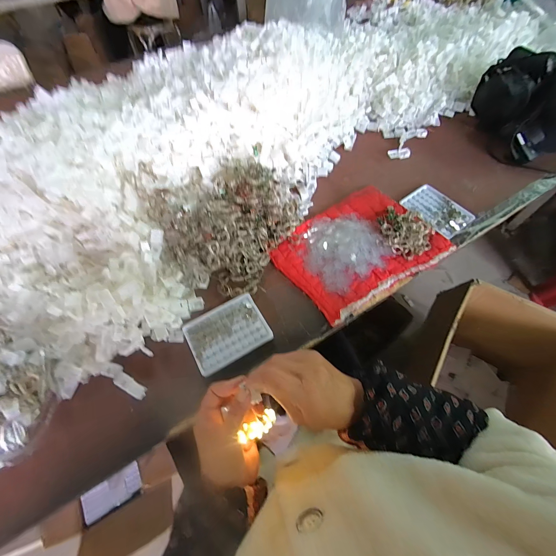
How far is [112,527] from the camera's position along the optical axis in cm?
76.6

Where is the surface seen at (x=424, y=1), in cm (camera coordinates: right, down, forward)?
(55.8, -105.3, 103.9)

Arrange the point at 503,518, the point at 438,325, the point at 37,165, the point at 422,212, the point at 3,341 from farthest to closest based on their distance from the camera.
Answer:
the point at 438,325, the point at 422,212, the point at 37,165, the point at 3,341, the point at 503,518

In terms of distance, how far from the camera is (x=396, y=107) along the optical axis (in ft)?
2.422

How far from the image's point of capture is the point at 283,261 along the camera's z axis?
0.542 metres

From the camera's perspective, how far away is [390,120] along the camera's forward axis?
2.423 feet

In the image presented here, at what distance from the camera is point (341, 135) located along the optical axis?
2.336 feet

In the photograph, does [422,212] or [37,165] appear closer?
[37,165]

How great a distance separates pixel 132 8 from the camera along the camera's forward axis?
1.660m

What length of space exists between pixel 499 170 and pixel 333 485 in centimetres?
76.0

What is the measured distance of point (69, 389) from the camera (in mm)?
433

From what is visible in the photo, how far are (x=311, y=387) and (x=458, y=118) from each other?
2.880 ft

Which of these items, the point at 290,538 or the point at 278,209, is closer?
the point at 290,538

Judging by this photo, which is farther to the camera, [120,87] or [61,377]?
[120,87]

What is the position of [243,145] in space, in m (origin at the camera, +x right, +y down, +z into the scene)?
(-0.076, -0.288, 0.594)

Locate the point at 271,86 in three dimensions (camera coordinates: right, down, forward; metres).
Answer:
(-0.015, -0.430, 0.611)

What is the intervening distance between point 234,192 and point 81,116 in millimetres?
320

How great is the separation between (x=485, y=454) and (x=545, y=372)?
0.913m

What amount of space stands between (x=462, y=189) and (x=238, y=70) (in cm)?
58.3

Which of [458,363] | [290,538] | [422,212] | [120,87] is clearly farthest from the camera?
[458,363]

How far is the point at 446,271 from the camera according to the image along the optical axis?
4.482ft

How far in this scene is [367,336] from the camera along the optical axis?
1058 mm

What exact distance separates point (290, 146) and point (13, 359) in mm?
632
